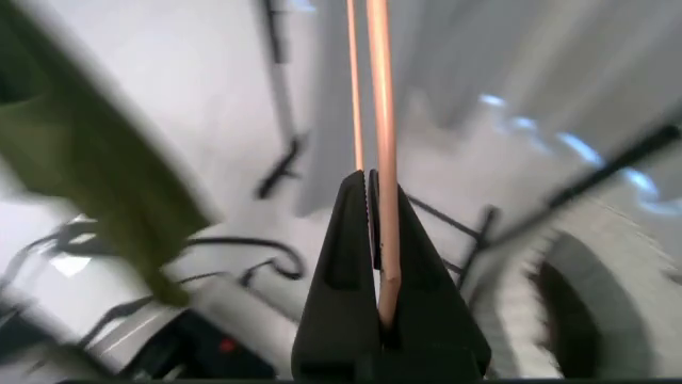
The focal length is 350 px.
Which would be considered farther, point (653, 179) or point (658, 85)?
point (653, 179)

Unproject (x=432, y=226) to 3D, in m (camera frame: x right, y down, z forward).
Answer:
(0.314, 0.126, 1.186)

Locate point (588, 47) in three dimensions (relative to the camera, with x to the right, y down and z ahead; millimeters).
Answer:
(736, -422, 1017)

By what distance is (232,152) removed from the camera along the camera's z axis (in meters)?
1.29

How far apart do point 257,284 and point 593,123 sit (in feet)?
4.26

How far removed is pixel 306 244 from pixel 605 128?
1131 millimetres

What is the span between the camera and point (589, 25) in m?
0.97

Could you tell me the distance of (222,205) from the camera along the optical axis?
3.914 ft

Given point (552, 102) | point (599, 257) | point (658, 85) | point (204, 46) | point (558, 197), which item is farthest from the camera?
point (204, 46)

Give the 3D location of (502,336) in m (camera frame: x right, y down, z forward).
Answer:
(0.371, 0.336, 0.785)

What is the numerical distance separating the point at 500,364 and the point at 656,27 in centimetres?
95.3

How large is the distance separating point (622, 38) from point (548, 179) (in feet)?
1.70

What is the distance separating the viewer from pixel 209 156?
1.27 metres

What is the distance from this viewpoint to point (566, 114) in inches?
47.72

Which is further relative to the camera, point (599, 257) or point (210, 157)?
point (210, 157)

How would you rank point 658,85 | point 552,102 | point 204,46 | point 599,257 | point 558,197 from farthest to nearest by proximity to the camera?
point 204,46 → point 552,102 → point 658,85 → point 599,257 → point 558,197

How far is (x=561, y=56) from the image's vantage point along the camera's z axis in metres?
1.07

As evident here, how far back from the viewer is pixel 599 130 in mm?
1242

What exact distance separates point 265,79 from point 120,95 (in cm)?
57.7

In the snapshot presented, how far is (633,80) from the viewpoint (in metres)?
1.03

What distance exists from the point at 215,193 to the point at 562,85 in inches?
48.77

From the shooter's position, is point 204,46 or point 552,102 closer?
point 552,102

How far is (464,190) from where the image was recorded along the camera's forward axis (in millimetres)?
1261
